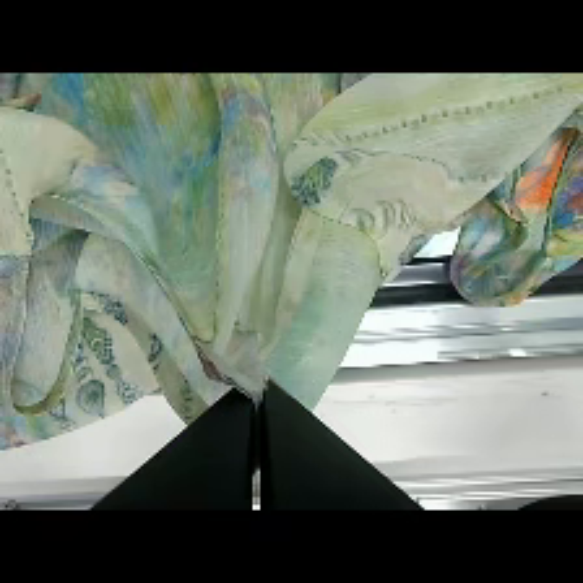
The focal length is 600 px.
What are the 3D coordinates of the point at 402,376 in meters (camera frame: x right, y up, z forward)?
(0.089, -0.033, 0.359)

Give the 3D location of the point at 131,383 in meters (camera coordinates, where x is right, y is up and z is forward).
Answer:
(-0.072, -0.037, 0.356)

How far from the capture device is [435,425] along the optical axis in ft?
1.220

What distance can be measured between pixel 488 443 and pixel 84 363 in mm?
253

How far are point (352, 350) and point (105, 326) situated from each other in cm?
14.3

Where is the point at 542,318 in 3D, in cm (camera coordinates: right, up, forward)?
(16.6, 0.2, 34.3)

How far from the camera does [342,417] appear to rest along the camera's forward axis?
1.219 ft

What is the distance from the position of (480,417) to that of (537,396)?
0.116ft

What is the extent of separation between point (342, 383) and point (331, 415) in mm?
23

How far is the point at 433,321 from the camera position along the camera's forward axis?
1.132 feet

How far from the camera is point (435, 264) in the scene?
331 mm

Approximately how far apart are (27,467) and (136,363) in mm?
119

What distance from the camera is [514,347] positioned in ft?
1.150

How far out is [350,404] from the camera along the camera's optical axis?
1.206 feet

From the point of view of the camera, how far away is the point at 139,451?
38.5cm

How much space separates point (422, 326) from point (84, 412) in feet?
0.693

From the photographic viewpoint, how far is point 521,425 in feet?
1.213

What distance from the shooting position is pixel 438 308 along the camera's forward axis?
1.122 feet
